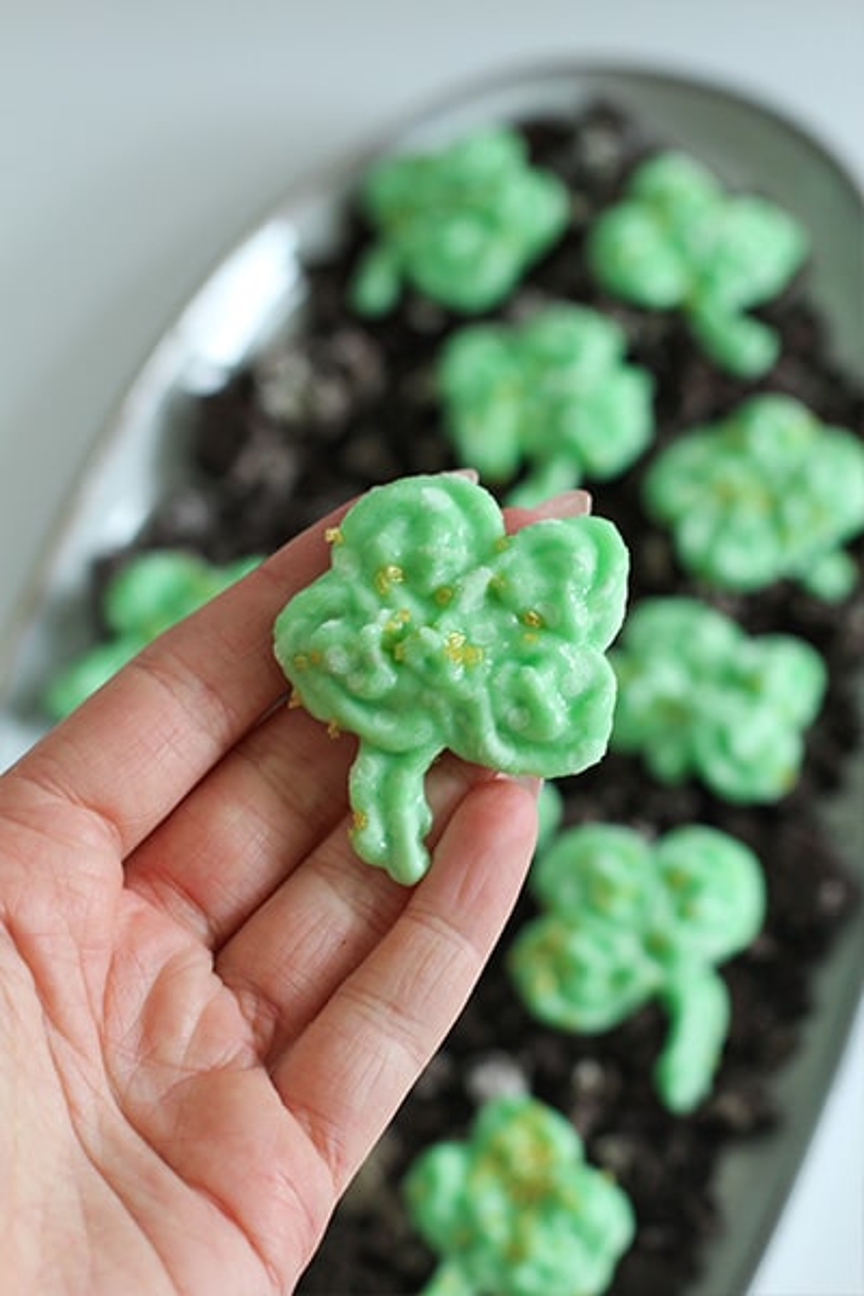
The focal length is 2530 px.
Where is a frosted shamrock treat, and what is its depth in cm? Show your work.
Position in the image: (452, 646)
Opposite edges: (353, 837), (582, 517)
Apparent size = sqrt((582 - 353)**2 + (837 - 517)**2) = 393 px
Real size ~ 5.4 cm
Distance = focal length * real size / apparent size = 2530 * 5.4 / 393 = 34.8 cm
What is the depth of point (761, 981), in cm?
43.9
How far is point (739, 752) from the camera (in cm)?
44.3
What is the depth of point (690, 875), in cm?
43.0
